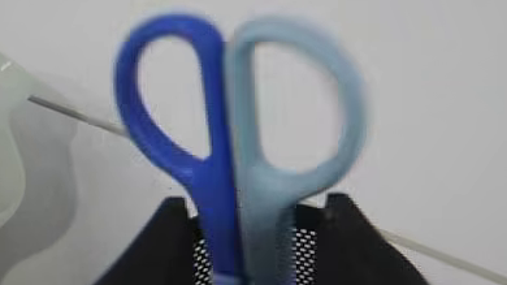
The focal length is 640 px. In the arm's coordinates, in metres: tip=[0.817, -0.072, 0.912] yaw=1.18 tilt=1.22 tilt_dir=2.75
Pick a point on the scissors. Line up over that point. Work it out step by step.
Scissors: at (235, 130)
Going straight down, the gripper lands at: (251, 214)
Gap right in the image ≈ -0.003 m
Gap up in the image ≈ 0.001 m
Image right, in the arm's axes = (cos(yaw), sin(yaw)) = (cos(1.18), sin(1.18)) = (0.381, 0.925)
Image up, in the arm's axes = (-sin(yaw), cos(yaw)) = (-0.925, 0.381)
Move = gap right × image right + gap up × image up = -0.003 × (0.381, 0.925) + 0.001 × (-0.925, 0.381) = (-0.002, -0.002) m
Goal = tip + move = (0.817, -0.072) + (-0.002, -0.002) = (0.815, -0.074) m
Distance to move = √((-0.002)² + (-0.002)²) = 0.003 m
Already lined up (within 0.02 m)? 0.003 < 0.02, so yes
